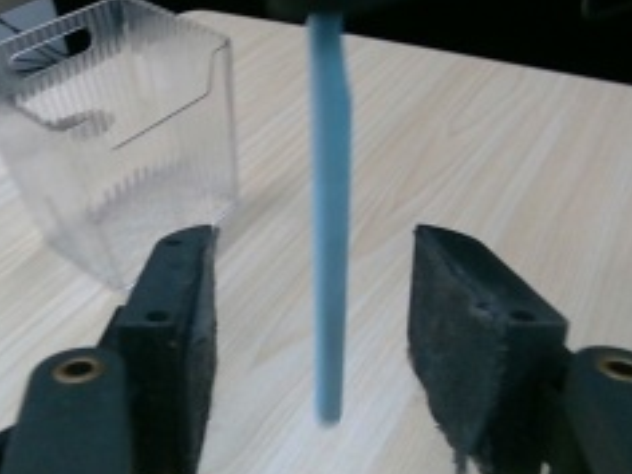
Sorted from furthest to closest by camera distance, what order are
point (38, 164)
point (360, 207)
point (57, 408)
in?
point (360, 207)
point (38, 164)
point (57, 408)

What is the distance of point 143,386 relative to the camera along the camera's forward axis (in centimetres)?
7.3

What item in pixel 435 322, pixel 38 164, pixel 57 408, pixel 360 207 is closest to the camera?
pixel 57 408

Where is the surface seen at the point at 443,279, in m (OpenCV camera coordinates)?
(0.019, 0.006, 0.090)

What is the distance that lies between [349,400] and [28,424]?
210mm

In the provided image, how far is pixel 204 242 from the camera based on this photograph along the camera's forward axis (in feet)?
0.33

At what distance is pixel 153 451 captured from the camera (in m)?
0.08

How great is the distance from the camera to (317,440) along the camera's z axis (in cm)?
24.2

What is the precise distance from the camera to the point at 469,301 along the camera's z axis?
0.265ft

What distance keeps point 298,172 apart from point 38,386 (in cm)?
32.7

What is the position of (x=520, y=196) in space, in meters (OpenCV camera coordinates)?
(0.123, -0.024, 0.362)

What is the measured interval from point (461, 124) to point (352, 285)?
18.0 centimetres

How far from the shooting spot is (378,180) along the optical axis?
377 mm

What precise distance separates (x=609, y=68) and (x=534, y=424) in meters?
0.91

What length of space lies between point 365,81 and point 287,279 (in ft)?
0.76

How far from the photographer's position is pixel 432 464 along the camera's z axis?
235mm

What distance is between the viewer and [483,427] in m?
0.08

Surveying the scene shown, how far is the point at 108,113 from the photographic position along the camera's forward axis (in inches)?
13.57

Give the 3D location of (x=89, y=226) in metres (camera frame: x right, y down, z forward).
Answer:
(-0.110, -0.005, 0.275)

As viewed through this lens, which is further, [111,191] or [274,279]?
[274,279]

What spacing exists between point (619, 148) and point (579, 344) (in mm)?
178

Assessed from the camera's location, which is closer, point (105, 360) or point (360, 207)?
point (105, 360)

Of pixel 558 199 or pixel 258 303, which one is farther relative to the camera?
pixel 558 199
